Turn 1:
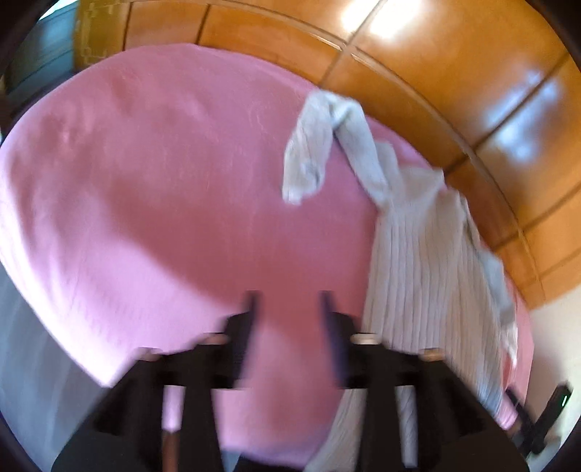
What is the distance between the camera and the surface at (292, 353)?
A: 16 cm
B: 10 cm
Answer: A
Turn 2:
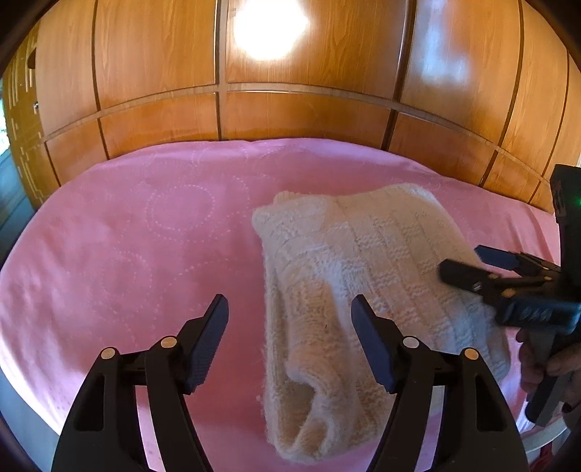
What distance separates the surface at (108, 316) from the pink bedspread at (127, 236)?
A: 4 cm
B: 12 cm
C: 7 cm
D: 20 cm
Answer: B
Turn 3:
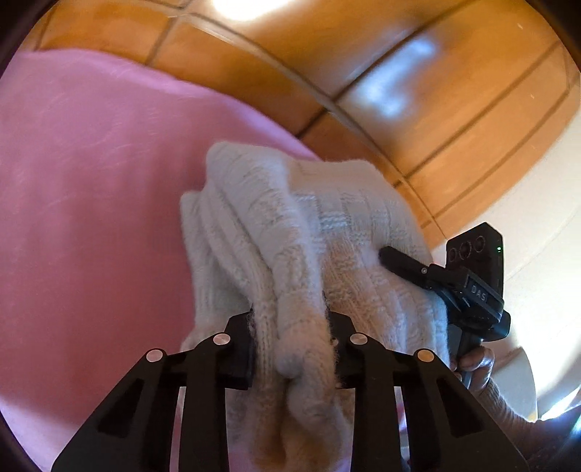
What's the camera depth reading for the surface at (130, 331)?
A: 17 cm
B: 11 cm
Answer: B
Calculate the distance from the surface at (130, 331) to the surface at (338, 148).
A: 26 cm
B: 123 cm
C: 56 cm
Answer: C
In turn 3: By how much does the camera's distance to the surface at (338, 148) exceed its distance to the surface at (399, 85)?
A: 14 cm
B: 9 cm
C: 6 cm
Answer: A
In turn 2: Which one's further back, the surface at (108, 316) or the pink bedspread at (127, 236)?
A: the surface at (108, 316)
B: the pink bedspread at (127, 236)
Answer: B
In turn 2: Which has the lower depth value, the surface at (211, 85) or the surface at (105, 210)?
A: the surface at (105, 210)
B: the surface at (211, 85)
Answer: A
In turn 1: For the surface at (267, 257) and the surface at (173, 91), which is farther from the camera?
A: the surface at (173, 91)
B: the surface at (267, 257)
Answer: A
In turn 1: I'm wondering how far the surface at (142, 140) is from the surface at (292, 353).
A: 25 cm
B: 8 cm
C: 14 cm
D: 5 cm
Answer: A
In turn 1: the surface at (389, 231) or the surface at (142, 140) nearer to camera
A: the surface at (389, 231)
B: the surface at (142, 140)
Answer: B
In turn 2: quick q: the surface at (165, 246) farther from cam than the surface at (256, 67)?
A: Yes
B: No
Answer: B
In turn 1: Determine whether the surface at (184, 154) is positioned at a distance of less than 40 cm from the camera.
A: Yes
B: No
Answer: A
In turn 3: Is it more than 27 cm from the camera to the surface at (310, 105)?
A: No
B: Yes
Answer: B
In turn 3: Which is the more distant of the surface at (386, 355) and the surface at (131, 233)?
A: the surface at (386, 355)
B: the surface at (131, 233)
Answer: B
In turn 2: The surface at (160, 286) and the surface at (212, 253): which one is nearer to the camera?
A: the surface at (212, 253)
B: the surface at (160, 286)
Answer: B
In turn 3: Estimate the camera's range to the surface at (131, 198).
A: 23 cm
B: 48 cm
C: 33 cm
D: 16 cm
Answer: D
